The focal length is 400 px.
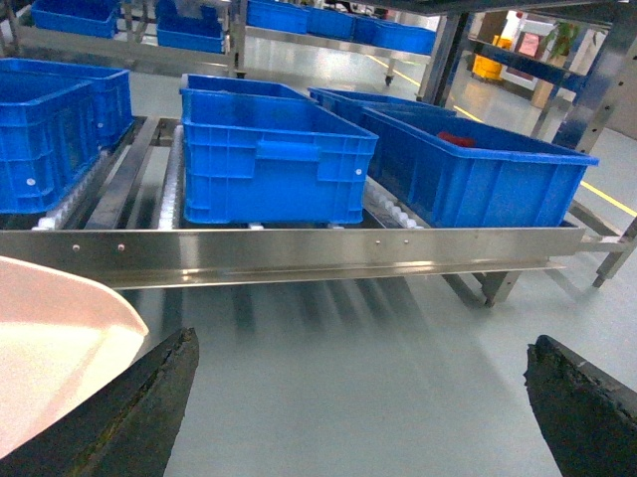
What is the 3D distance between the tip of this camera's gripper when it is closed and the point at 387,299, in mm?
1032

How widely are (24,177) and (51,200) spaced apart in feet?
0.189

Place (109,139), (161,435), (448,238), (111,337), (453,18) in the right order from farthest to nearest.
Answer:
(453,18), (109,139), (448,238), (111,337), (161,435)

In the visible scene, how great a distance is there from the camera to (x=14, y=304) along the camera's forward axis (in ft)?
0.742

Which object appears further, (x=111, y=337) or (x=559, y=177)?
(x=559, y=177)

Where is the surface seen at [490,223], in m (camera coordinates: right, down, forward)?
(0.334, -0.050, 0.816)

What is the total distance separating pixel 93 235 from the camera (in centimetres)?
55.7

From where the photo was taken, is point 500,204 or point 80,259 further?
point 500,204

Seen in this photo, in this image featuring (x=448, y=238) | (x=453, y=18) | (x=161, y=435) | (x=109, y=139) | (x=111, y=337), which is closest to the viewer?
(x=161, y=435)

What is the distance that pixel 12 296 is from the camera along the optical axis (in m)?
0.224

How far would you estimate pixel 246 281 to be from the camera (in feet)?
2.145

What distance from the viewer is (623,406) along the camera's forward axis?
0.237 feet

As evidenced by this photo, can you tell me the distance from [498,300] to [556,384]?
1.166m

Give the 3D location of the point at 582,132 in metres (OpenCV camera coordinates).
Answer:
(0.576, -0.260, 0.892)

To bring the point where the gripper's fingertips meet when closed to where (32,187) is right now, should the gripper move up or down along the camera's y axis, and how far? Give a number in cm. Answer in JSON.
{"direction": "up", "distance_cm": 11.6}

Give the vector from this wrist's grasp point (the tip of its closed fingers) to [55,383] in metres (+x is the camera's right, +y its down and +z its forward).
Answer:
(-0.155, 0.050, 0.109)

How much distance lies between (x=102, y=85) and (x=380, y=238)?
780 millimetres

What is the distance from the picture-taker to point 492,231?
2.562 feet

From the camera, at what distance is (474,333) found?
1058 mm

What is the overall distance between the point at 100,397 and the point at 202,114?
1014 mm

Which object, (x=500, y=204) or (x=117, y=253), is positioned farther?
(x=500, y=204)

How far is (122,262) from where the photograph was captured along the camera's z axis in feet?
1.934

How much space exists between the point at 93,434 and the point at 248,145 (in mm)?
600

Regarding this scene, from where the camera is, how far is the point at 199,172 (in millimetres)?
631

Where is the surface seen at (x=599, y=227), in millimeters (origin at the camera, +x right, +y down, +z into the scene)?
(900, -68, 1308)

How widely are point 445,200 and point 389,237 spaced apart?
154 mm

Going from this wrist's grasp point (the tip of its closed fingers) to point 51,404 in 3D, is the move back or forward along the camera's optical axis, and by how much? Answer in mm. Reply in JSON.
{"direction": "forward", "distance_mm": 99}
